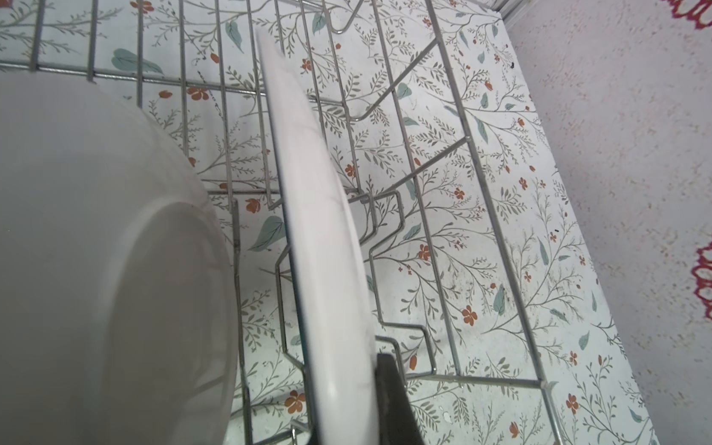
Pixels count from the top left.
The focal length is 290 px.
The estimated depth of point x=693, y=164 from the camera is 34.8 centimeters.
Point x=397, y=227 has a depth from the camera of 28.3 centimeters.
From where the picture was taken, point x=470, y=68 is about 41.2 centimeters away.
